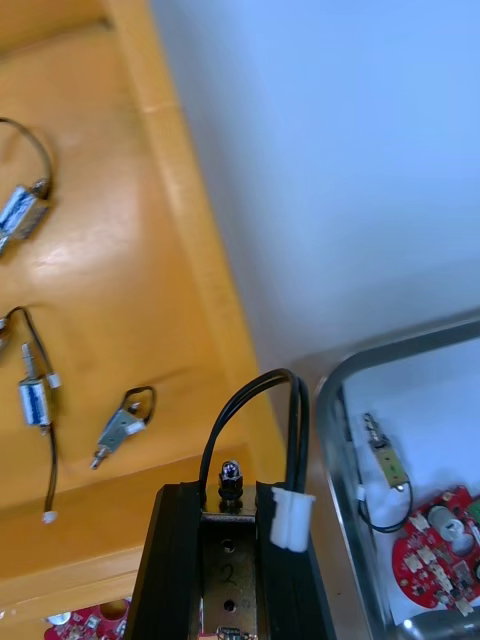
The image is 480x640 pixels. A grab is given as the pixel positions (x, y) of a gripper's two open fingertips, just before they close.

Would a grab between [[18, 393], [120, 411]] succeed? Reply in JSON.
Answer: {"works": false, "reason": "blocked"}

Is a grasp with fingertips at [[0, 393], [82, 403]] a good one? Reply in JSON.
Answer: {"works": true}

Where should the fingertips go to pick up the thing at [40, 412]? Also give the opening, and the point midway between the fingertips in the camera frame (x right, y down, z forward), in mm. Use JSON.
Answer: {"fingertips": [[10, 379], [77, 382]], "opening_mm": 44, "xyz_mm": [-121, 46, 254]}

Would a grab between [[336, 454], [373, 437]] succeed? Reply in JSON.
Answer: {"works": false, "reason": "finger_hits_object"}

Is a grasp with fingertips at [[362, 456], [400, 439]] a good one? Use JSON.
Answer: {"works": true}

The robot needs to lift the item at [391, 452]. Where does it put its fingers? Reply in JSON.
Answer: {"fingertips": [[368, 469], [405, 449]]}

